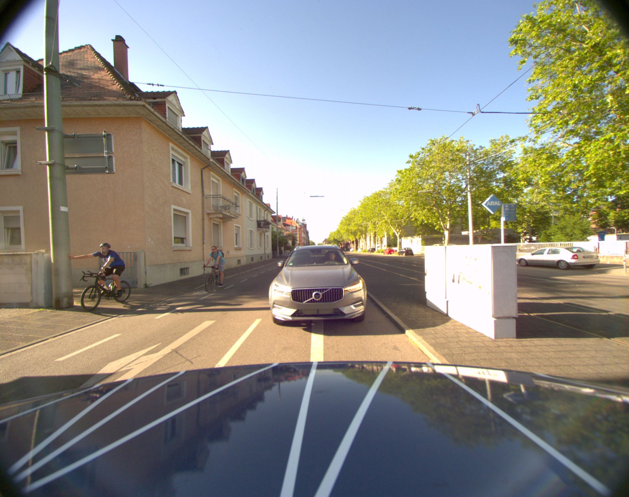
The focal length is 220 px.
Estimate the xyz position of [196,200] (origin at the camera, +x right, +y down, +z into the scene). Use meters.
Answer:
(-7.17, -3.04, 13.28)

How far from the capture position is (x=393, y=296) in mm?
6927

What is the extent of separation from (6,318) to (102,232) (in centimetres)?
464

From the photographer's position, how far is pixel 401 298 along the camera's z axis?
6.66 m

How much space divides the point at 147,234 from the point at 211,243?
5.66 m

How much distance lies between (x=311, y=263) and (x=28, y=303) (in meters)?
7.58

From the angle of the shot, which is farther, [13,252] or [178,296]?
[13,252]

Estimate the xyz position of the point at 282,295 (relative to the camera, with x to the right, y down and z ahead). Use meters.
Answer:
(-0.58, 0.79, 3.90)

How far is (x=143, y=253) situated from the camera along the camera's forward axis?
9.24 m

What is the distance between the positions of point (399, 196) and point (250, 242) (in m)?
22.4

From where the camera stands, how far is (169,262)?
10.8 metres

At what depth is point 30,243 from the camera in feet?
30.3

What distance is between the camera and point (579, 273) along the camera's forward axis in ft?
42.1

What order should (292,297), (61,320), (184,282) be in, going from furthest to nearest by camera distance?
1. (184,282)
2. (61,320)
3. (292,297)

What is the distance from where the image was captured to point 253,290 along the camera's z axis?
9298 millimetres

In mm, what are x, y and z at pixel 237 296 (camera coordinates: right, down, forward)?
(-2930, 1716, 8309)

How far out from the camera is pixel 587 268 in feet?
45.3

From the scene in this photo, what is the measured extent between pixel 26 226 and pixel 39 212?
81cm

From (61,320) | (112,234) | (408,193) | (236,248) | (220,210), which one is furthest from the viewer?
(408,193)

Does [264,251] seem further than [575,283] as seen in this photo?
Yes

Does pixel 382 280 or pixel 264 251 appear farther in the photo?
pixel 264 251

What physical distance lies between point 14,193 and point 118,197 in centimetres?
439

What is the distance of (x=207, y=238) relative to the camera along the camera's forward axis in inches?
576
